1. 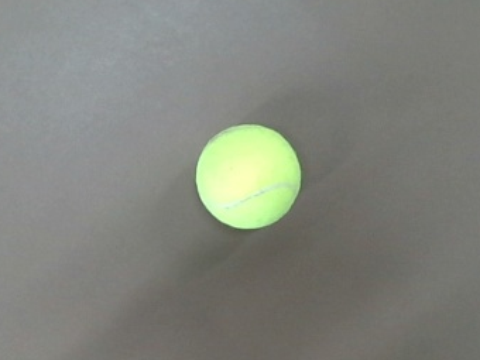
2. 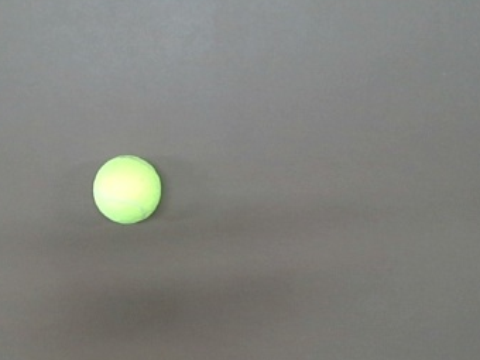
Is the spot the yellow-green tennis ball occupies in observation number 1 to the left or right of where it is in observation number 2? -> right
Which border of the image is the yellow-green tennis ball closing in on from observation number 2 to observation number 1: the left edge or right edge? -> right edge
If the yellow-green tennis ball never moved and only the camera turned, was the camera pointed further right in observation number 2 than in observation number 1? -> yes
